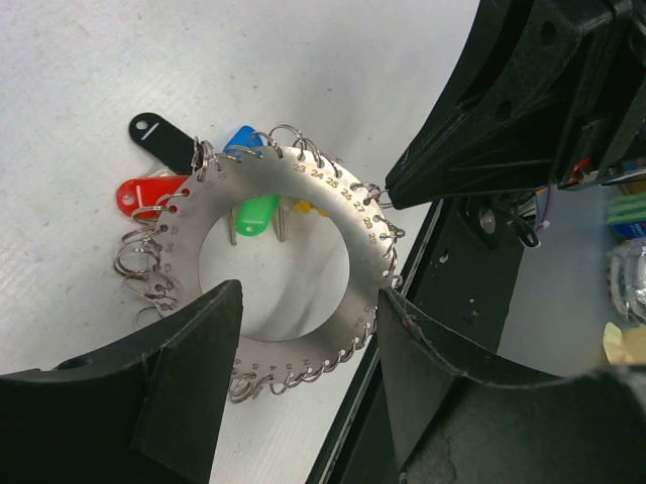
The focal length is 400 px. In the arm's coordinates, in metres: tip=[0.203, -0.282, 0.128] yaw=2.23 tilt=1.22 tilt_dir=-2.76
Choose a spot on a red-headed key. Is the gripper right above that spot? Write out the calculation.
Red-headed key: at (137, 192)
Spot straight below the gripper: (202, 309)
Error right in the picture ≈ -0.045 m
Error up in the picture ≈ 0.061 m
Picture right, in the arm's axes = (cos(yaw), sin(yaw)) = (cos(2.23), sin(2.23)) = (-0.612, 0.790)
Picture up, in the arm's axes = (-sin(yaw), cos(yaw)) = (-0.790, -0.612)
Move = error right × picture right + error up × picture up = -0.045 × (-0.612, 0.790) + 0.061 × (-0.790, -0.612) = (-0.021, -0.073) m
Target = tip + move = (0.203, -0.282) + (-0.021, -0.073) = (0.182, -0.355) m
Distance to move = √((-0.021)² + (-0.073)²) = 0.076 m
Lined up (within 0.02 m)? 0.076 ≥ 0.02, so no
